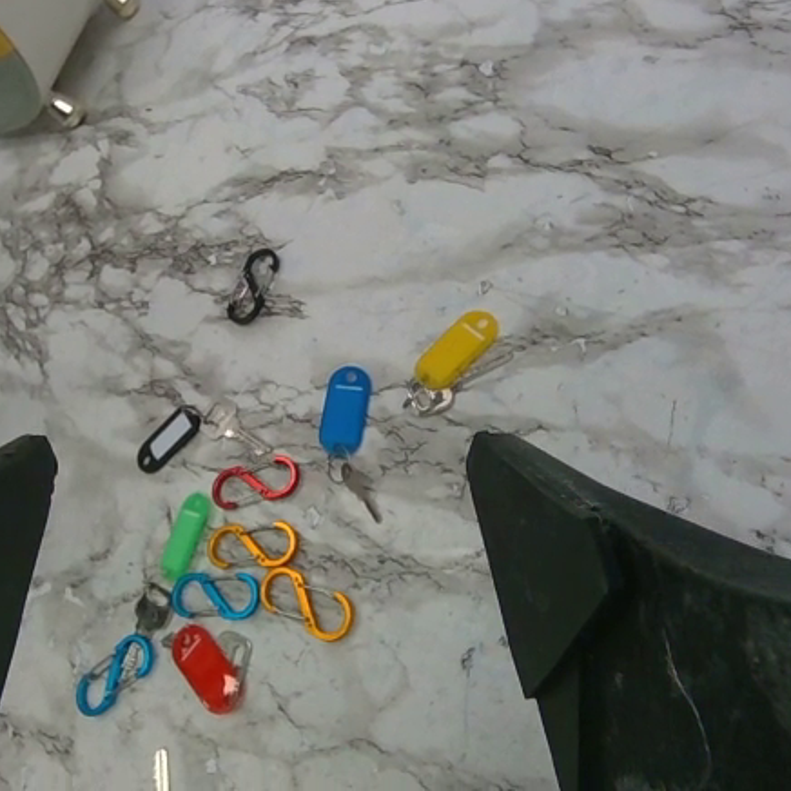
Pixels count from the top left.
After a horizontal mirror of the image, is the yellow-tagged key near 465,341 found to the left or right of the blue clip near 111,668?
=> left
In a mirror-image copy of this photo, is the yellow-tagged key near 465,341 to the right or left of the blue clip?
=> left
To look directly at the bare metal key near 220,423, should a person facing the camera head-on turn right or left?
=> right
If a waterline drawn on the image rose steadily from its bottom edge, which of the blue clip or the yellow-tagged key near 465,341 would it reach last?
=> the yellow-tagged key
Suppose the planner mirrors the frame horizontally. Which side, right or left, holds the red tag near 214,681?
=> right
